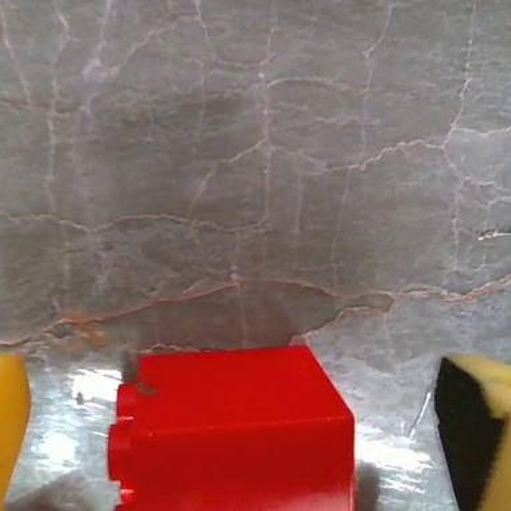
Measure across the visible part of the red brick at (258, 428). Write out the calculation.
Real size ≈ 4.2 cm
Opposite edges: (111, 428), (353, 428)
Apparent size = 353 − 111 = 242 px
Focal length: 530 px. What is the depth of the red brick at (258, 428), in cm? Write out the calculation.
Depth = focal length × real size / apparent size = 530 × 4.2 / 242 = 9.2 cm
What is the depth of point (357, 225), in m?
0.119
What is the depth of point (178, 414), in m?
0.092
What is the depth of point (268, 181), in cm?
11.7
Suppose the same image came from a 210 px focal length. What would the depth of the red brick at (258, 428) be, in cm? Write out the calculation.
Depth = focal length × real size / apparent size = 210 × 4.2 / 242 = 3.6 cm
